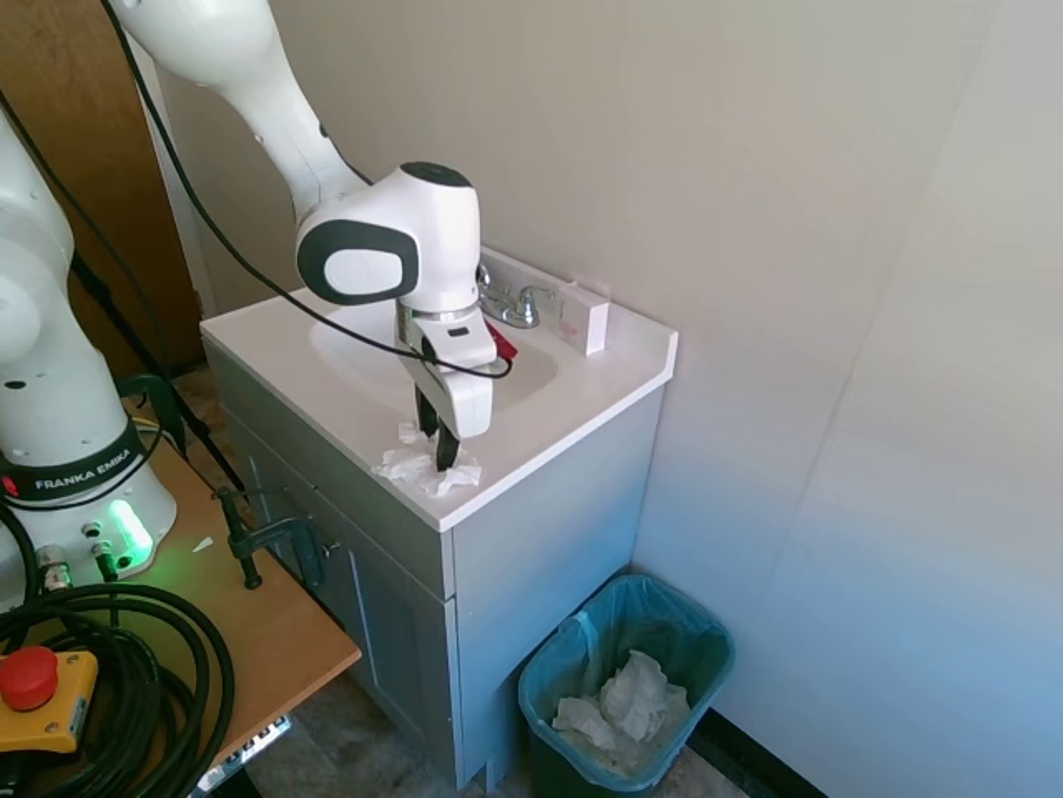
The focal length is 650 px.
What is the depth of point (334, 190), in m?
0.645
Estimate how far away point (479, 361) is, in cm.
65.4
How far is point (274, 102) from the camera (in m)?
0.605
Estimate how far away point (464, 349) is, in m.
0.647
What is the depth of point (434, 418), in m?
0.808
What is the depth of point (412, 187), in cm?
59.6
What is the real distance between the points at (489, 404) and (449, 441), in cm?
10.4
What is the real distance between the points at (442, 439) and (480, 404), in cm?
10.0
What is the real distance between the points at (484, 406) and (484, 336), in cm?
7.2
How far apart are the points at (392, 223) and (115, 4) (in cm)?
24.9
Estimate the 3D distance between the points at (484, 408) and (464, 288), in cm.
12.4
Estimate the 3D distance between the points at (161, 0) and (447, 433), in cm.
45.8
